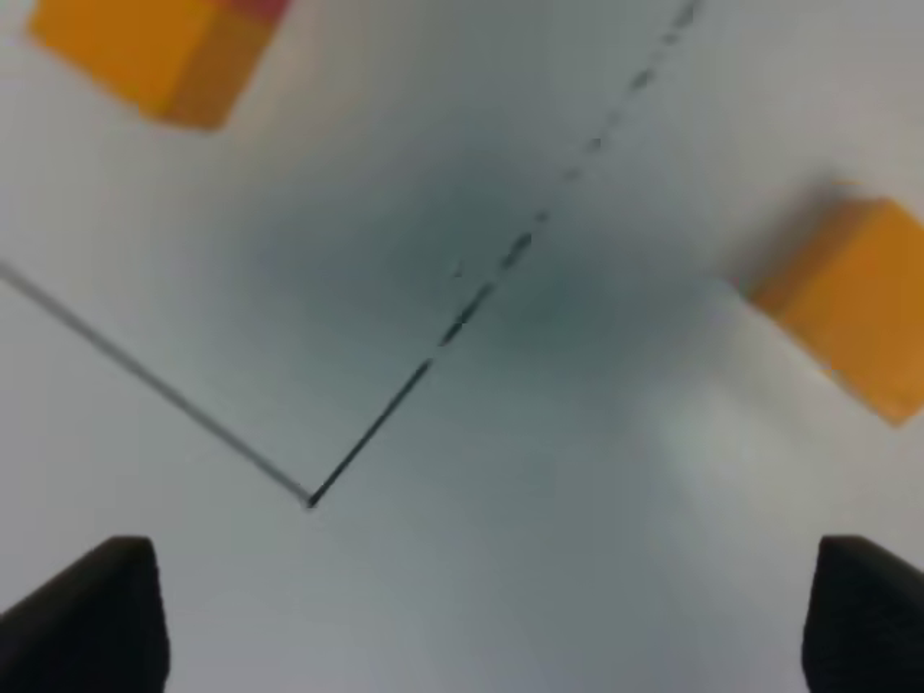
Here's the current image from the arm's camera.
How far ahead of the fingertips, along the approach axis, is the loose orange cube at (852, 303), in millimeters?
110 millimeters.
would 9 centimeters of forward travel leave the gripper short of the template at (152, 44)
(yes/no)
Yes.
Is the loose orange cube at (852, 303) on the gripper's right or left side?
Right.
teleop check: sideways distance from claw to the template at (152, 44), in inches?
3.4 inches left.
